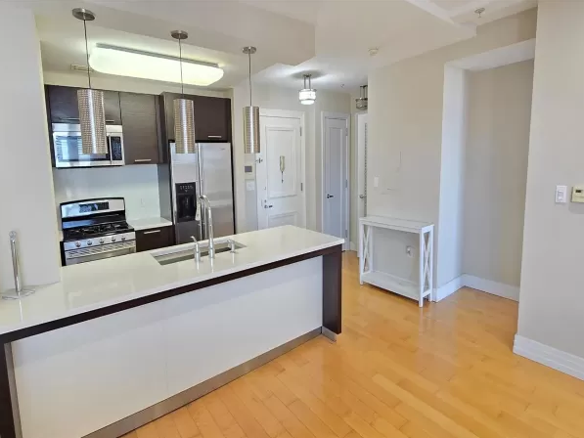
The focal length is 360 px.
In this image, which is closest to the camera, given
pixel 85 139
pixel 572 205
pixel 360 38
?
pixel 85 139

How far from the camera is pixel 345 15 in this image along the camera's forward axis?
2.58 meters

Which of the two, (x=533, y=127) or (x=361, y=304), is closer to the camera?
(x=533, y=127)

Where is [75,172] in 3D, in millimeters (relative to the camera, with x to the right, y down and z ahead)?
(-2333, -501, 3785)

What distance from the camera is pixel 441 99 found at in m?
3.51

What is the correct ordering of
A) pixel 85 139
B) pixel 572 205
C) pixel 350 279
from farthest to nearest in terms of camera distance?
pixel 350 279, pixel 572 205, pixel 85 139

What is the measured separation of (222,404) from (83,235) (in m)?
2.30

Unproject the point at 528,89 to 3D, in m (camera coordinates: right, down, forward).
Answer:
(2.29, -1.25, 3.49)

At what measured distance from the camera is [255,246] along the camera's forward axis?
273 centimetres

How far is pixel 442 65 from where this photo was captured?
136 inches

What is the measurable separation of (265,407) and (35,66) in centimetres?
237

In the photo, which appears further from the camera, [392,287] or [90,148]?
[392,287]

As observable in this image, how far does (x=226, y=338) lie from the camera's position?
245 centimetres

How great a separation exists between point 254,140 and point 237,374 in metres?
1.71

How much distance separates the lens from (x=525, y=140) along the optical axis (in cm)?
359

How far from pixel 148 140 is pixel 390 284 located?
10.3ft

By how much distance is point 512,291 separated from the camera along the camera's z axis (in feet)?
12.6

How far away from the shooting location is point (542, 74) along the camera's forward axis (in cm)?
251

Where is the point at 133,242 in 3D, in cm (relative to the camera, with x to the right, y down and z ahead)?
(-169, 26, 376)

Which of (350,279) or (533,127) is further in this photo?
(350,279)

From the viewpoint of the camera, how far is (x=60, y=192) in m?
3.72

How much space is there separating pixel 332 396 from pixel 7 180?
7.57 ft

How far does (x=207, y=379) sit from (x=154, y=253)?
38.1 inches
